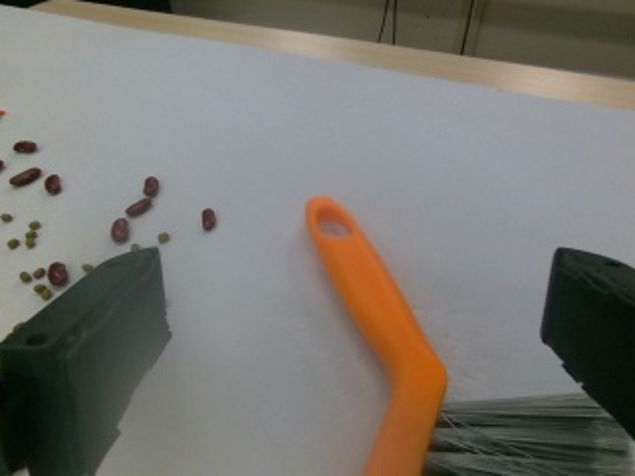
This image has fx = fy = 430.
What is the depth value of pixel (447, 24), in centimeters? No need to be exact.

~131 cm

Which is the more distant of pixel (429, 407) and the orange hand brush @ (372, 298)?

the orange hand brush @ (372, 298)

